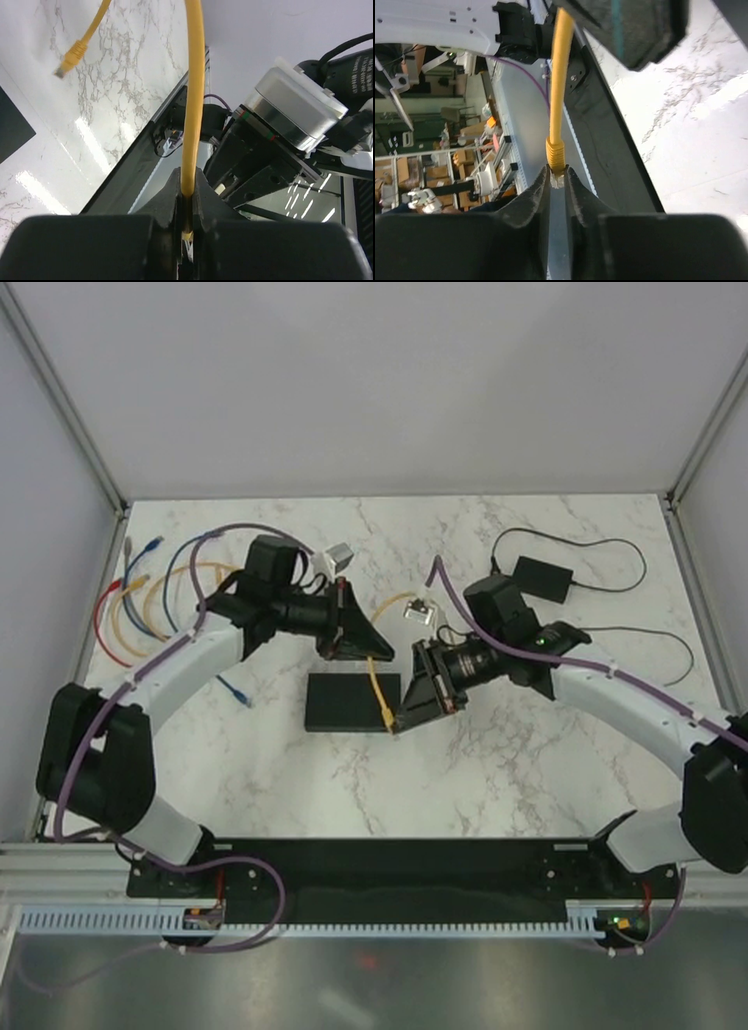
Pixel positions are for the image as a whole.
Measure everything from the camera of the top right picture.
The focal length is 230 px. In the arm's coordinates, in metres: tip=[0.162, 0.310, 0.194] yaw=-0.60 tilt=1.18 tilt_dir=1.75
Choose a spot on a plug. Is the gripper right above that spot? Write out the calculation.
Plug: at (556, 156)
Where the gripper would land: (708, 146)
Error right in the picture ~ 0.012 m (measured parallel to the ground, though from here the point appears left of the landing spot)
Error up in the picture ~ 0.014 m (measured parallel to the ground, though from here the point appears below the landing spot)
Picture right, in the arm's axes = (cos(yaw), sin(yaw)) = (cos(-0.60), sin(-0.60)) = (0.825, -0.565)
Picture up, in the arm's axes = (-sin(yaw), cos(yaw)) = (0.565, 0.825)
Move = error right * picture right + error up * picture up = 0.012 * (0.825, -0.565) + 0.014 * (0.565, 0.825) = (0.018, 0.005) m
Target = tip + move = (0.162, 0.310) + (0.018, 0.005) = (0.180, 0.315) m
Length of the move = sqrt(0.018**2 + 0.005**2) = 0.019 m
Lined up (within 0.02 m)? 0.019 < 0.02, so yes
